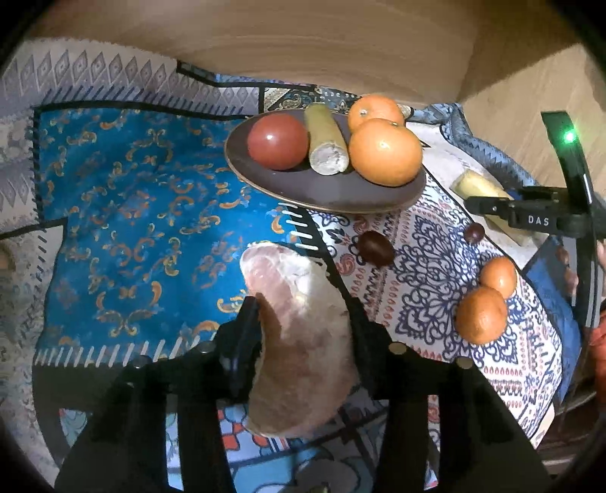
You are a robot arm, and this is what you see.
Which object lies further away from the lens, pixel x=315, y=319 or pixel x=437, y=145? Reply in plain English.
Out of pixel x=315, y=319 and pixel x=437, y=145, the one further from the camera is pixel x=437, y=145.
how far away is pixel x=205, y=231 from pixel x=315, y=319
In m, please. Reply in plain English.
The estimated distance from pixel x=205, y=231 to pixel x=315, y=319 is 0.101 m.
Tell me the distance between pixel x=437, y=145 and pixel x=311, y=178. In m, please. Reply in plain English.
distance from pixel x=437, y=145 to pixel x=311, y=178 is roughly 0.272 m
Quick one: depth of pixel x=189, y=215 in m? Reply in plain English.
From the lens, pixel x=189, y=215 is about 0.162 m away.
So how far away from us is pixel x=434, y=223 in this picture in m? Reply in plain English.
The camera depth at pixel x=434, y=223 is 0.181 m.
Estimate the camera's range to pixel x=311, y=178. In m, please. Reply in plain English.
From where the picture was taken, pixel x=311, y=178 is about 0.194 m away.
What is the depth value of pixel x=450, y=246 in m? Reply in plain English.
Relative to the camera, pixel x=450, y=246 sits at a depth of 0.165 m.
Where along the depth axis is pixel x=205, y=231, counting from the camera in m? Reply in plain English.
The range from the camera to pixel x=205, y=231 is 0.154 m.
